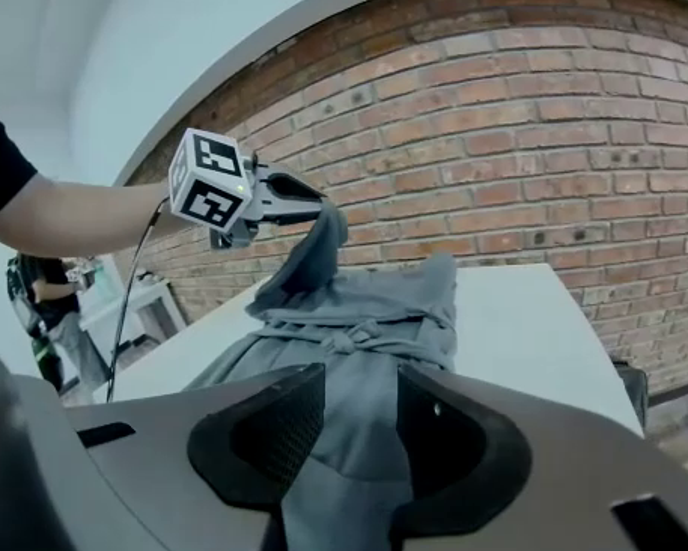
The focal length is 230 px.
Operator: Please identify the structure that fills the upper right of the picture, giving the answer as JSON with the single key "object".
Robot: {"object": "brick wall"}
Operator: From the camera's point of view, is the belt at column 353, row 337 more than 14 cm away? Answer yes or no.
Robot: yes
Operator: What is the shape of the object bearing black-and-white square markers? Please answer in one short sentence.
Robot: It is shaped like a cube.
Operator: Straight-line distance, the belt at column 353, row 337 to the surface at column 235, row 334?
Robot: 28.0 cm
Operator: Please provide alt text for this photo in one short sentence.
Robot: A hand-held gripper lifts part of a grey-blue garment on a white table, seen from between the jaws of another gripper.
